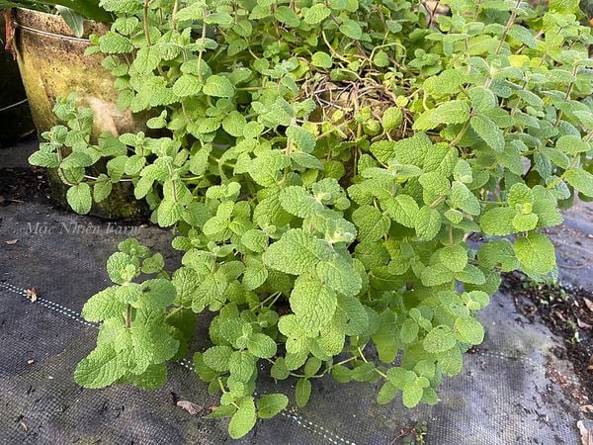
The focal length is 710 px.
Give me the width of the pale green new leaf near (536, 253), please. [cm] No need to be exact. Digits only. 3
Measure the width of the mint leaf near (296, 252) from the image. [cm] No need to be exact. Digits only. 3
Which one is more in the foreground, the clay pot near (66, 76) or the pale green new leaf near (536, 253)? pale green new leaf
How long is the mint leaf near (296, 252) physically (cm)? No need to be exact. Digits only. 5
